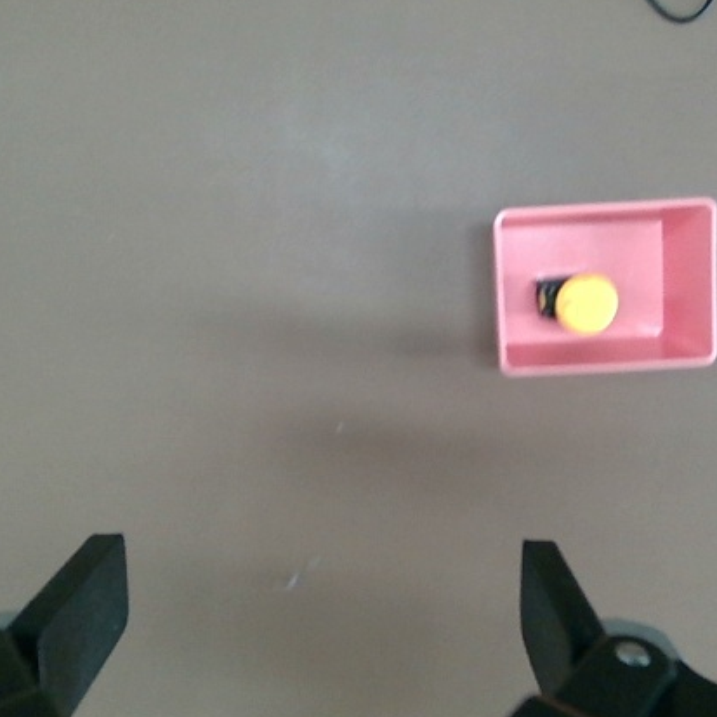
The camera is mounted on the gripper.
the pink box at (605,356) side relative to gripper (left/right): right
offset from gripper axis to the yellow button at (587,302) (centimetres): 14.9 right, then 3.4 up
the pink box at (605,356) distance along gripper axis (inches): 12.1
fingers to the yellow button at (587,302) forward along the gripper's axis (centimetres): 26.8
